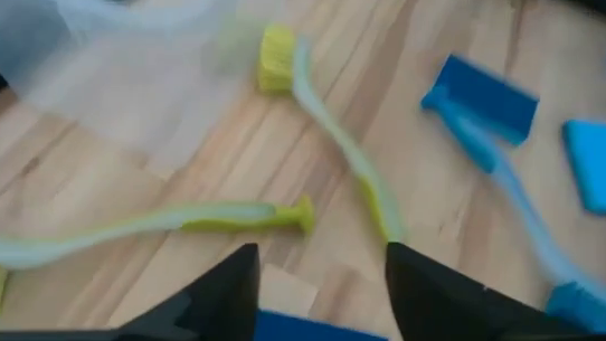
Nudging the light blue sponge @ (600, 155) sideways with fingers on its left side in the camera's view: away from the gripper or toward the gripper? away from the gripper
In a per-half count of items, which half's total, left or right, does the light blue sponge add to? right
